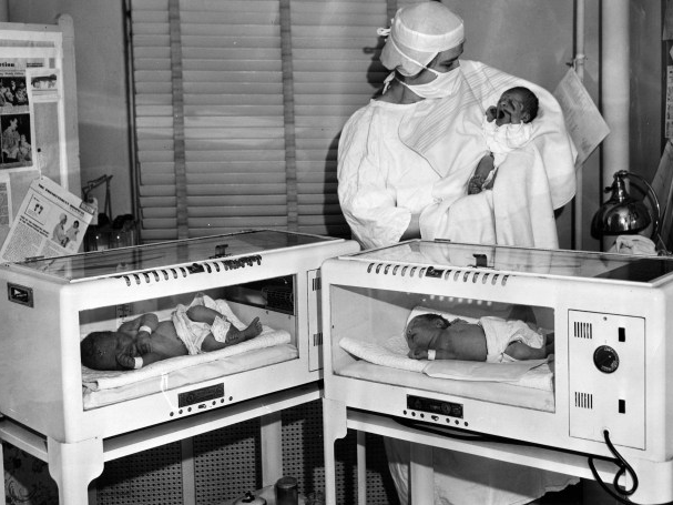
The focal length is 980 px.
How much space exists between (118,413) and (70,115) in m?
1.44

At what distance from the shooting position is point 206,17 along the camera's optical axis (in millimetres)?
3373

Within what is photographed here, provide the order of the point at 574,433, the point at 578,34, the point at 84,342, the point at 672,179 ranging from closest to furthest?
the point at 574,433 → the point at 84,342 → the point at 672,179 → the point at 578,34

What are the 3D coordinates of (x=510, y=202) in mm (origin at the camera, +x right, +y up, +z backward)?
(485, 139, -2734)

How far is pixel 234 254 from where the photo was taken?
231cm

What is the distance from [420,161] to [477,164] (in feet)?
0.55

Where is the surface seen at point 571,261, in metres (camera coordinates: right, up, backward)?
(0.50, -0.02, -2.08)

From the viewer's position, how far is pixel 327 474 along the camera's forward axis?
2.24 meters

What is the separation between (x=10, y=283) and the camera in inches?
81.5

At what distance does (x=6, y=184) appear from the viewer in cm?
302

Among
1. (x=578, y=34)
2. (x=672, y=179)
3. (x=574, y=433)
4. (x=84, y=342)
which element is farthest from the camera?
(x=578, y=34)

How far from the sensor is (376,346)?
2.25 m

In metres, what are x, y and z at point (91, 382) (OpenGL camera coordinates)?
(-0.50, -0.27, -2.02)

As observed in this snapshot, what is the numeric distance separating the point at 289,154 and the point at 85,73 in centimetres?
77

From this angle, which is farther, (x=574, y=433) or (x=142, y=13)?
(x=142, y=13)

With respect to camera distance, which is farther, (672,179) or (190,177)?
(190,177)

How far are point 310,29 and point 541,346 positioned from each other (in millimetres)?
1690

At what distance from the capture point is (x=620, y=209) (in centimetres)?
253

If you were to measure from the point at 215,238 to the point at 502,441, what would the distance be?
994mm

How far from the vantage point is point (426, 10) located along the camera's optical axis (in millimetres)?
2826

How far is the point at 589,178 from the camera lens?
3363mm

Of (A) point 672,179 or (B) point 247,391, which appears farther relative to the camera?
(A) point 672,179

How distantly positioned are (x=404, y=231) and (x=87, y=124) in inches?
51.8
